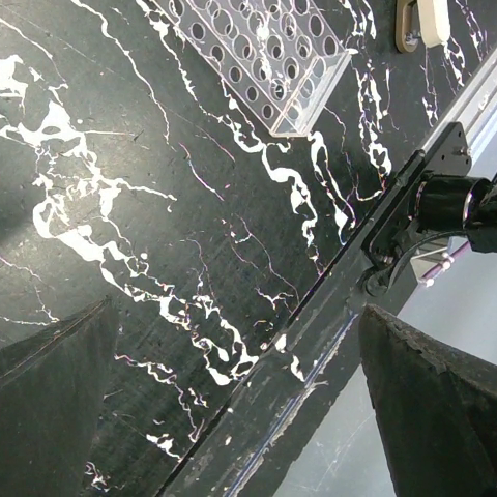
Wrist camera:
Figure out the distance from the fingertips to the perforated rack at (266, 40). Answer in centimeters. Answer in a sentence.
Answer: From the fingertips, the distance to the perforated rack at (266, 40) comes to 23.8 cm.
